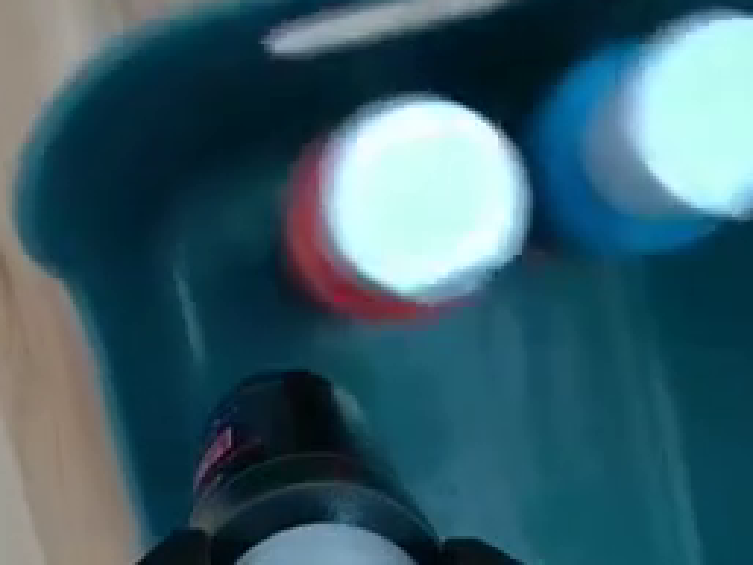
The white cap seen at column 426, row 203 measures 0.027 m across.
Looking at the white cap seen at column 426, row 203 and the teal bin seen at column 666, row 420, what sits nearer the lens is the white cap.
